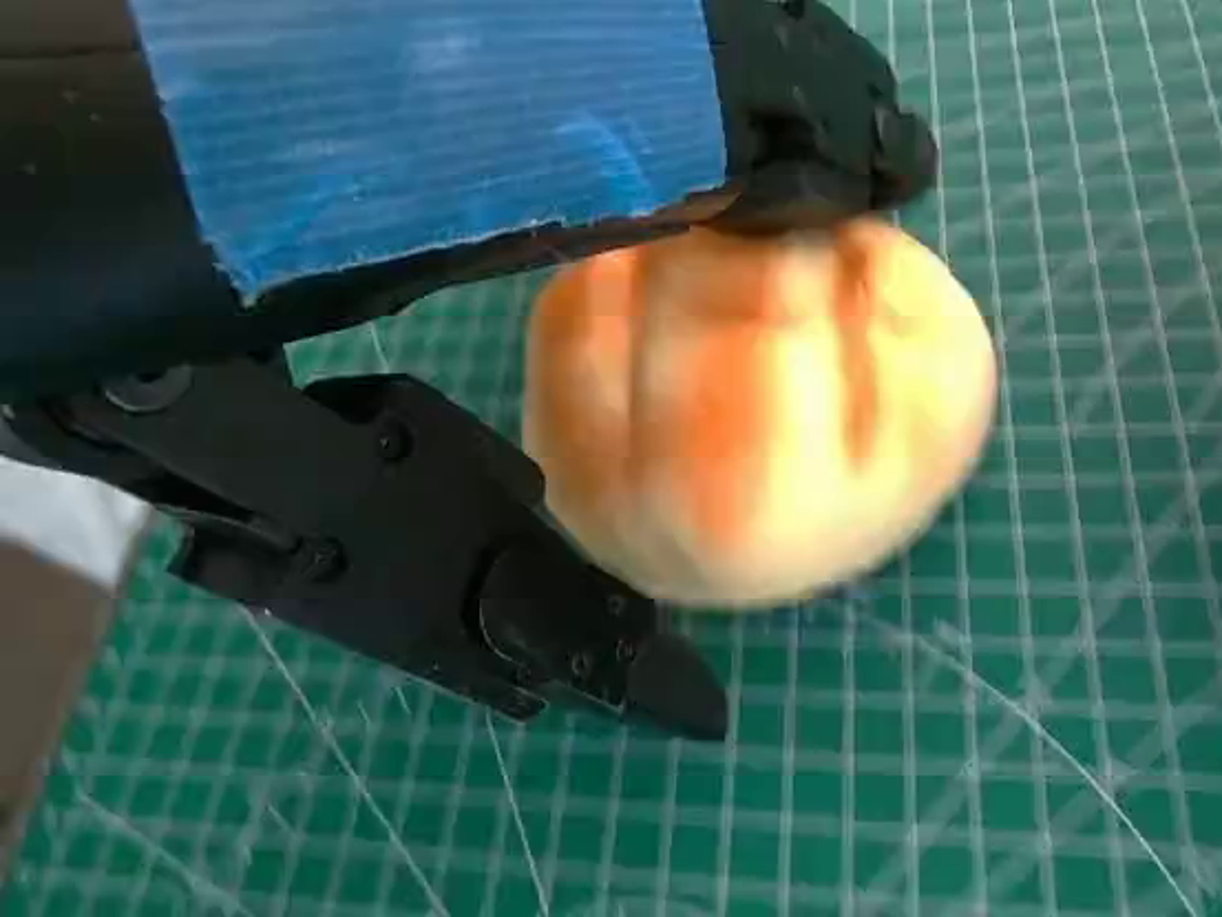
**Question:** For my lab report, what is the width of the bun? Use a full sentence.
**Answer:** The bun measures 3.0 inches across.

